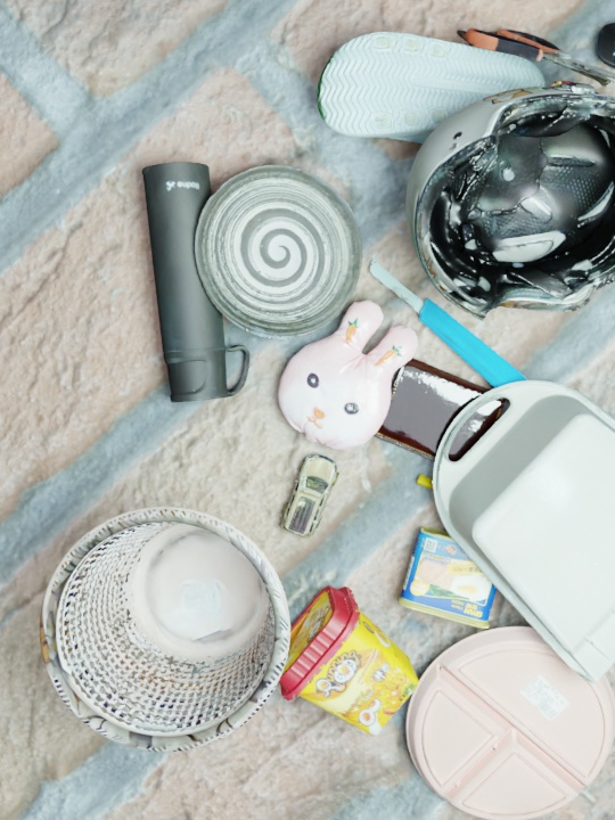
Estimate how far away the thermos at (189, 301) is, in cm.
109.7
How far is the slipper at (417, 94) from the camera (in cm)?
108.7
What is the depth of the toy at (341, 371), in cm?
110.3
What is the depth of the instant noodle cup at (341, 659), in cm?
109.7
